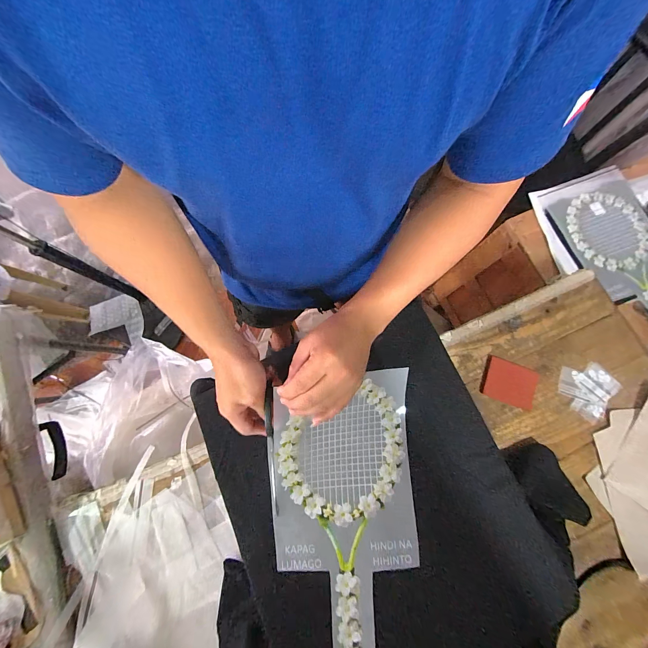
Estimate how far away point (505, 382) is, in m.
0.536
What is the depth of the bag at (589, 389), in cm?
53.6
